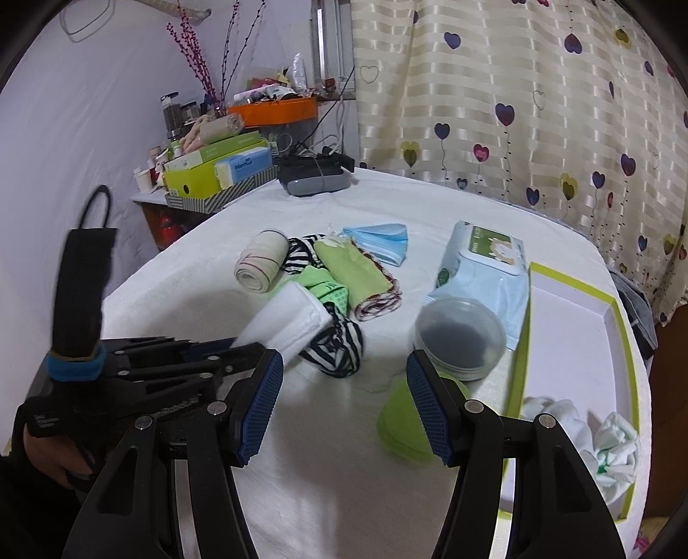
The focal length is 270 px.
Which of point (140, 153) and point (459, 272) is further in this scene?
point (140, 153)

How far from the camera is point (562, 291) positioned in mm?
251

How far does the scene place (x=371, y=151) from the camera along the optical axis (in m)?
0.63

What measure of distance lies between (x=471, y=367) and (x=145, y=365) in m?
0.22

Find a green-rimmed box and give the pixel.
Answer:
(572, 327)

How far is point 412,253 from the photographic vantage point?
0.34 metres

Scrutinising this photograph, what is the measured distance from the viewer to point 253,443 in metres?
0.07

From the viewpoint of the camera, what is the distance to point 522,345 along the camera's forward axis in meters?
0.20

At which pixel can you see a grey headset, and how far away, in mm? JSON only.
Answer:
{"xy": [316, 174], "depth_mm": 481}

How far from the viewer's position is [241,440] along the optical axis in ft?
0.21

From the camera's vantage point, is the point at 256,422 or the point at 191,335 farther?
the point at 191,335

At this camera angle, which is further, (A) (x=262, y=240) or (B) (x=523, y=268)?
(A) (x=262, y=240)

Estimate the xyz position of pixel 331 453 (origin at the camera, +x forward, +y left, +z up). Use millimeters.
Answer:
(163, 7, -119)

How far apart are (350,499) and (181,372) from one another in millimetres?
136

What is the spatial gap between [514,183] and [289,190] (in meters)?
0.60

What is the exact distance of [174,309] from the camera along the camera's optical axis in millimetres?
279

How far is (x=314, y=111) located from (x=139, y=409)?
927 millimetres

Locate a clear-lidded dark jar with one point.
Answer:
(460,340)

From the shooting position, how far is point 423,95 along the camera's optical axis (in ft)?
1.71

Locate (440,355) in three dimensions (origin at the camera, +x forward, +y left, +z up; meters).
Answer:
(0.158, -0.063, -0.043)

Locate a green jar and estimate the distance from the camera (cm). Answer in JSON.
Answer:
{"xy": [402, 426], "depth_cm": 12.5}
